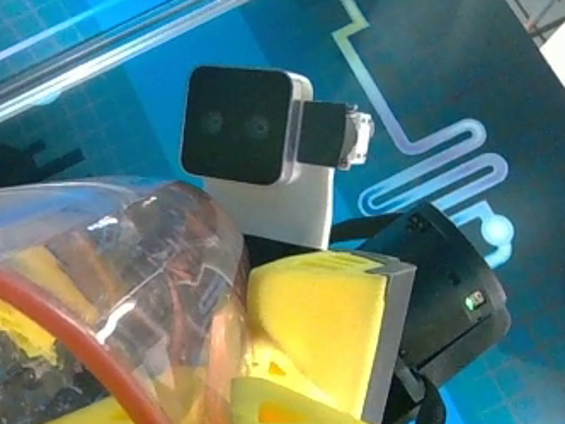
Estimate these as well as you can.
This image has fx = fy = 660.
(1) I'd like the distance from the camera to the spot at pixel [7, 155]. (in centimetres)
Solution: 91.9 centimetres.
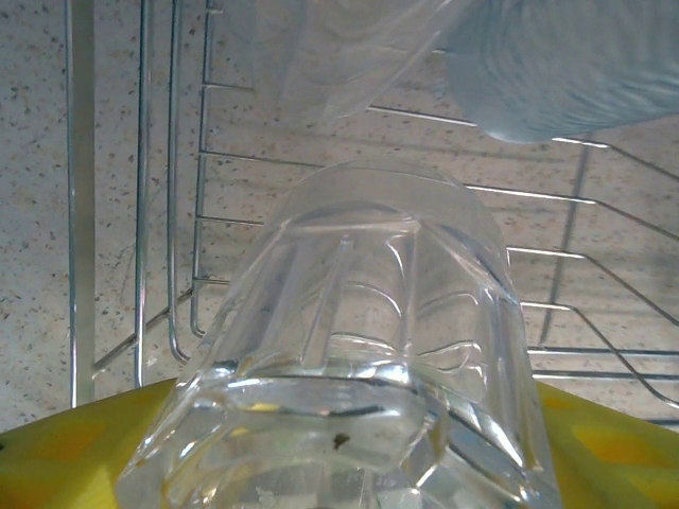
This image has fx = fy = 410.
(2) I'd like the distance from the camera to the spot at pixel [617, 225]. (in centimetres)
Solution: 25.9 centimetres.
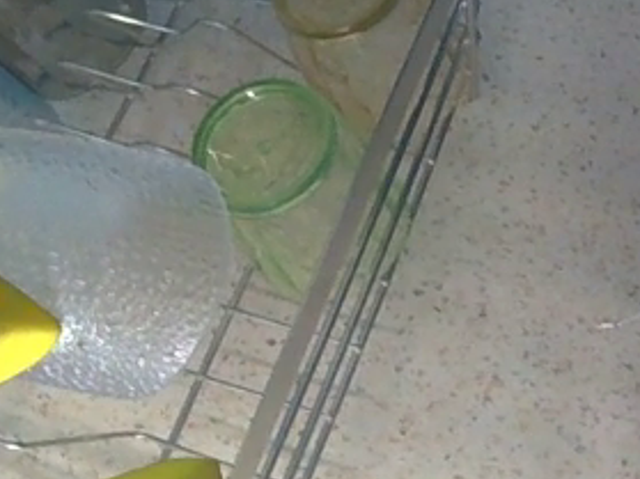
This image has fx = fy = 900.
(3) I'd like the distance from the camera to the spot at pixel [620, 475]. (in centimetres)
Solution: 33.8 centimetres.
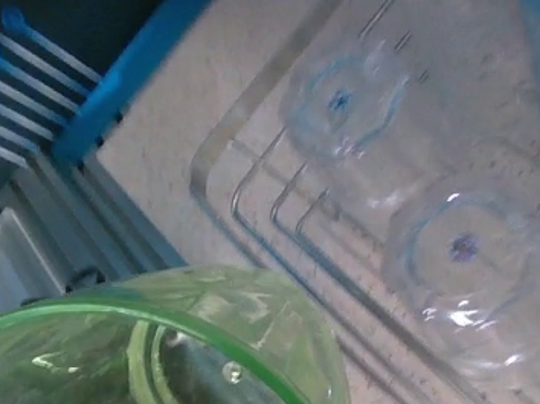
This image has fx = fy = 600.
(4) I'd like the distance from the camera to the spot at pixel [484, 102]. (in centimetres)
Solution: 37.5 centimetres.
